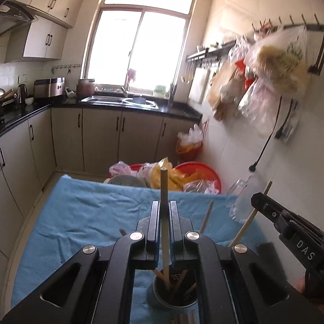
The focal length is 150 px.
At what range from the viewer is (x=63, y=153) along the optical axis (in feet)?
4.481

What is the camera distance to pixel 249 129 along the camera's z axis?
0.707m

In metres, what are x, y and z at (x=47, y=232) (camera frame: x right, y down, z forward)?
(-0.284, 0.171, 0.269)

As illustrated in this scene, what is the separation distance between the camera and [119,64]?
154.8 centimetres

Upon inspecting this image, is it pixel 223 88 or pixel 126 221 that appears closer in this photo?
pixel 126 221

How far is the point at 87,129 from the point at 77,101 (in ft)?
0.995

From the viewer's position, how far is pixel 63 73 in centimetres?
136.8

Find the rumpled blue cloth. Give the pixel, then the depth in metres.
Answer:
(86, 212), 0.367 metres

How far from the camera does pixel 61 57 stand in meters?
1.244

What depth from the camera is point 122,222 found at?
0.373 meters

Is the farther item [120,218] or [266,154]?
[266,154]

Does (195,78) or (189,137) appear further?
(195,78)

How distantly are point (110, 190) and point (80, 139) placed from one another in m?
1.100

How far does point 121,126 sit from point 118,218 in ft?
3.509

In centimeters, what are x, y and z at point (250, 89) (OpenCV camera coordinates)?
(37.2, -30.9, 52.0)

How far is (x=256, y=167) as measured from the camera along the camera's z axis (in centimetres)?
63.7

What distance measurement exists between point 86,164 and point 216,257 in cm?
162.4

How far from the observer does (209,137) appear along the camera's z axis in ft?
3.820

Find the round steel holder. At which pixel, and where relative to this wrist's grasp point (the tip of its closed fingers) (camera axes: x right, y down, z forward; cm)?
(173, 294), offset (1.5, 17.6, 4.9)
